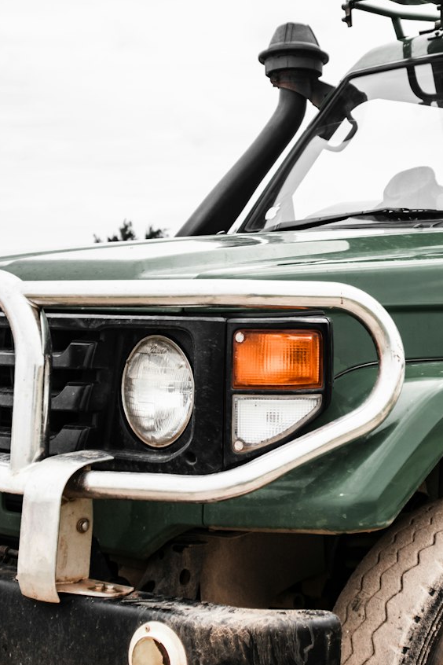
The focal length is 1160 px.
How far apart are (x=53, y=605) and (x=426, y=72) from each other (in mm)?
2402

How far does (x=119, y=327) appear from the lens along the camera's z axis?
2.36m

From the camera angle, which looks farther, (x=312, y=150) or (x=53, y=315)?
(x=312, y=150)

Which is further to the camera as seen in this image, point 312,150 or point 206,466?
point 312,150

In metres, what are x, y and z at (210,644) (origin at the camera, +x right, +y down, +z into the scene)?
(-0.02, 0.56, 2.11)

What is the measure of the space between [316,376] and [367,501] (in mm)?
253

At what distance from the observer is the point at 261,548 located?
256 centimetres

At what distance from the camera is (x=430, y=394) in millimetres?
2276

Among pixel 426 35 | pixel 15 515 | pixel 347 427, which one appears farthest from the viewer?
pixel 426 35

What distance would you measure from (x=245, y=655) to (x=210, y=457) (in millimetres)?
361

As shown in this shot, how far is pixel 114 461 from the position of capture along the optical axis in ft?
7.61

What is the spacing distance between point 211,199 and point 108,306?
2.23 metres

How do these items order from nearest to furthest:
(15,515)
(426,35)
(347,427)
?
1. (347,427)
2. (15,515)
3. (426,35)

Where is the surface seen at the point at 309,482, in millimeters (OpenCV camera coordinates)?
(165, 280, 2193)

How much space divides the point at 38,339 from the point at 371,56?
2.26 metres

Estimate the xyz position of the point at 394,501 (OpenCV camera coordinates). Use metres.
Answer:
(0.33, 0.32, 2.19)

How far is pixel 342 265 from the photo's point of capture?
7.71ft

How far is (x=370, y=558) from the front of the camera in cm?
243

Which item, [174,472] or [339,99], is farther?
[339,99]

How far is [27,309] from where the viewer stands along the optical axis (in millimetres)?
2454

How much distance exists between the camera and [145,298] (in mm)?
2275

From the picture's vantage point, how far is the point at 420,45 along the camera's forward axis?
405 centimetres

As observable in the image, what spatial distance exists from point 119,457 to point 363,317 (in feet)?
1.81
